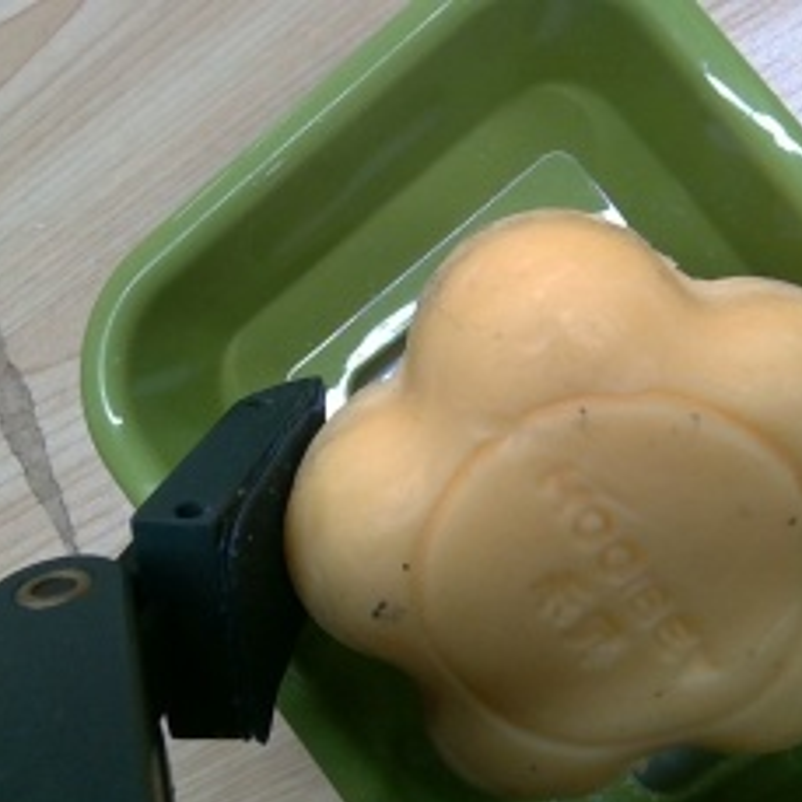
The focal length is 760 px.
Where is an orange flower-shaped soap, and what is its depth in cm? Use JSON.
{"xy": [593, 499], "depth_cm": 6.6}
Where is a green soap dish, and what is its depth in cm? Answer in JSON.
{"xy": [513, 106], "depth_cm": 11.1}
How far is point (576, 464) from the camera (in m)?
0.065
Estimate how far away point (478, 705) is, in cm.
7.3
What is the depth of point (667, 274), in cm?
7.0
